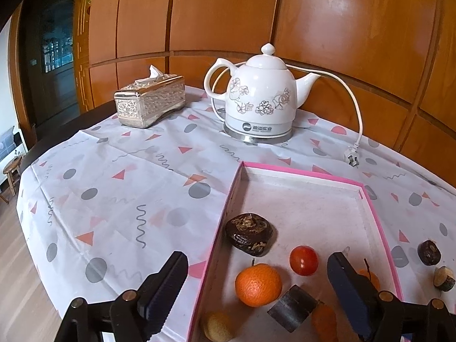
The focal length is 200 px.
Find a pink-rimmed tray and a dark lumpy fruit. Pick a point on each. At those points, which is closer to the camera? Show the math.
Pink-rimmed tray: at (336, 209), depth ≈ 27.0 cm
Dark lumpy fruit: at (249, 235), depth ≈ 19.3 cm
Compare the depths: 19.3 < 27.0
Closer to the camera: dark lumpy fruit
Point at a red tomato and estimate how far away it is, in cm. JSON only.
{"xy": [303, 260], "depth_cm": 18.0}
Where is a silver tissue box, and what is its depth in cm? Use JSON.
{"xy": [150, 101], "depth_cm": 38.6}
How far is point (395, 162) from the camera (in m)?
0.417
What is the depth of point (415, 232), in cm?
26.5
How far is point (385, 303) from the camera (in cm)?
6.3
